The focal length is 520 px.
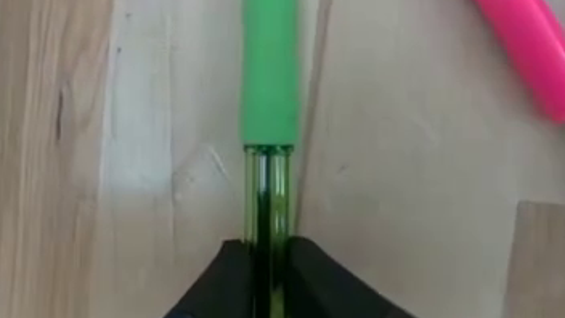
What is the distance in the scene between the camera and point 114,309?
0.330ft

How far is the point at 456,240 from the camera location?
9.9 centimetres

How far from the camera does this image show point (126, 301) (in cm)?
10.0

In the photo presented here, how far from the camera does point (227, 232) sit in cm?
9.9

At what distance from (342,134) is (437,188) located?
0.02 metres

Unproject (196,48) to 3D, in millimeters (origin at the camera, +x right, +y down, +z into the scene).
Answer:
(-16, -20, 97)

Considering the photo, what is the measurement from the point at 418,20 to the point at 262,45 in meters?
0.03

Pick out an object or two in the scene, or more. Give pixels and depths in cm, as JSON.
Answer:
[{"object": "green pen", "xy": [267, 61], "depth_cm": 9.1}]

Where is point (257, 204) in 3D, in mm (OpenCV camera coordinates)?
(-5, 8, 96)

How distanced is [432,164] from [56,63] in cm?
7.3

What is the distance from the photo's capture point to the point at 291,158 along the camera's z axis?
0.10 metres

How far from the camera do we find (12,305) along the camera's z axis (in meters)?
0.10

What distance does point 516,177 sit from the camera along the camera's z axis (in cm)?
9.8

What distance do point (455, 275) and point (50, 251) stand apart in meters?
0.08

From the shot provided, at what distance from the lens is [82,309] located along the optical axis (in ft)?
0.33
